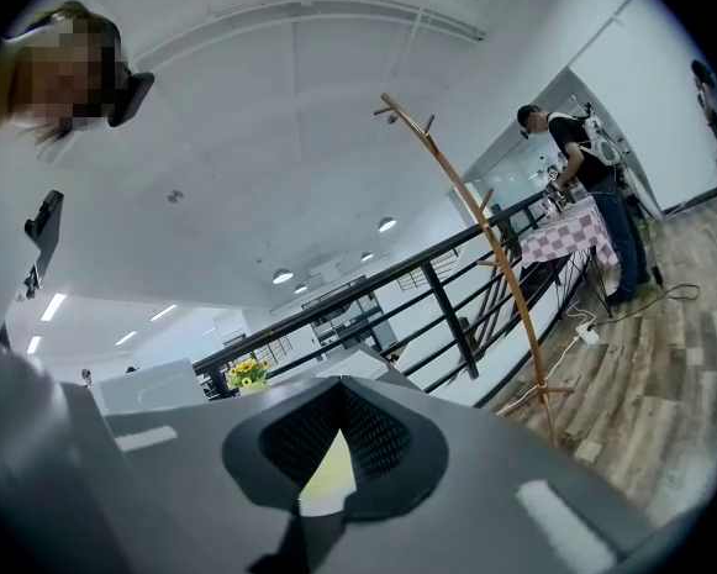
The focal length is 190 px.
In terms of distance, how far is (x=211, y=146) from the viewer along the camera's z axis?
1.73 m

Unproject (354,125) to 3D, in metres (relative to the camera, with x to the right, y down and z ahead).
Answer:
(-0.023, -2.797, 2.649)

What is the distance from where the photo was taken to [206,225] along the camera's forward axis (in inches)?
116.25

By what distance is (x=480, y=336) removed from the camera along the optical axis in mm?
2753

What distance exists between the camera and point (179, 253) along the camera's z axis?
253.7cm

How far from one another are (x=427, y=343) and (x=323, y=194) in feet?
12.64

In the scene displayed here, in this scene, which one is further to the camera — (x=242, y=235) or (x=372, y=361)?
(x=242, y=235)

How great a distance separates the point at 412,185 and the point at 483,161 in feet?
6.54

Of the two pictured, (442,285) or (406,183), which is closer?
(442,285)

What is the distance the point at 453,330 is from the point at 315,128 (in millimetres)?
3313

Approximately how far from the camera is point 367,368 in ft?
1.60

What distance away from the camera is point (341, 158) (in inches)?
130.94

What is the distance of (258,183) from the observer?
2.86m

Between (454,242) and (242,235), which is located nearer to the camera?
(454,242)

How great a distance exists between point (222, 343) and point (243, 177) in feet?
14.82

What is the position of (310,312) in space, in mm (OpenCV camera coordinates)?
(-249, 135, 945)

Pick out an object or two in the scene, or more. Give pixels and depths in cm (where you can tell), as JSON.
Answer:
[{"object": "person", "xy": [585, 147]}, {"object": "checked table", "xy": [573, 236]}, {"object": "black railing", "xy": [453, 320], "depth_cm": 108.6}, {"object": "wooden coat stand", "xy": [522, 310]}]

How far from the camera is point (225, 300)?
3.77 m
